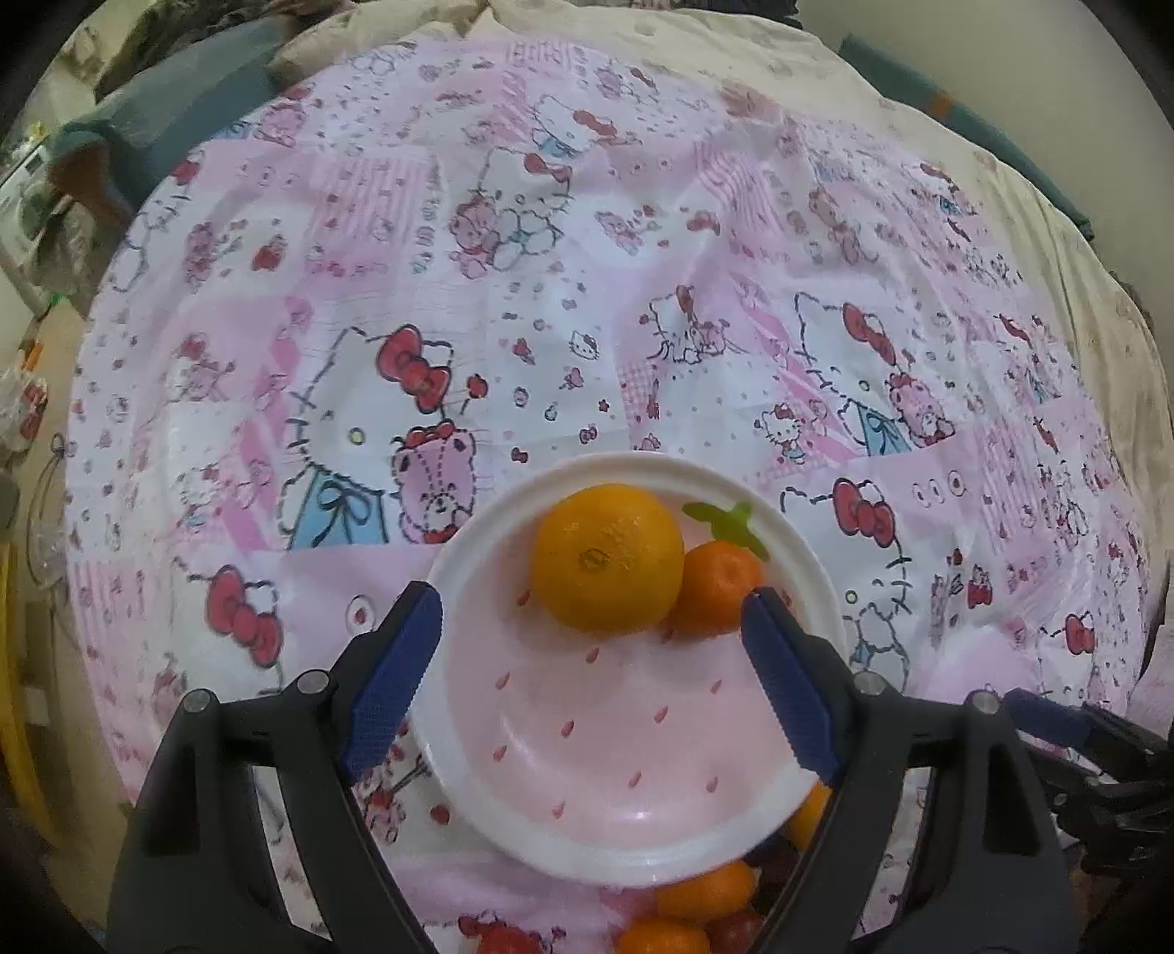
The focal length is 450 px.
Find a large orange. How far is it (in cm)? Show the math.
Pixel: (609, 548)
Edges: (533, 548), (682, 567)
Apparent size = √((682 - 533)² + (567 - 548)²) = 150 px
True size ≈ 6.0 cm
Depth = focal length · true size / apparent size = 450 · 6.0 / 150 = 18.0 cm
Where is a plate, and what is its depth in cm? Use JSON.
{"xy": [633, 759], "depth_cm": 17.5}
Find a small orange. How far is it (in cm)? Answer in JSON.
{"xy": [719, 577], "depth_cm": 18.6}
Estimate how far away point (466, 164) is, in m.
0.30
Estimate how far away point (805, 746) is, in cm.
6.6
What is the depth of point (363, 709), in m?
0.07
